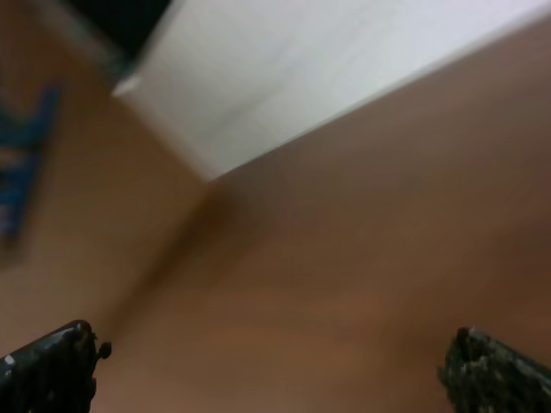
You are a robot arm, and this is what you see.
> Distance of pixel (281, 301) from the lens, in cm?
42.1
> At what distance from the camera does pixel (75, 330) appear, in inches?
3.4
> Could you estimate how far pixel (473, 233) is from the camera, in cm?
31.3
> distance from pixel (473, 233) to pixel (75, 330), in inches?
12.3
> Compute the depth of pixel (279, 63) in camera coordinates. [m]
0.707
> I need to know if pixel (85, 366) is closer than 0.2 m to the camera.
Yes.
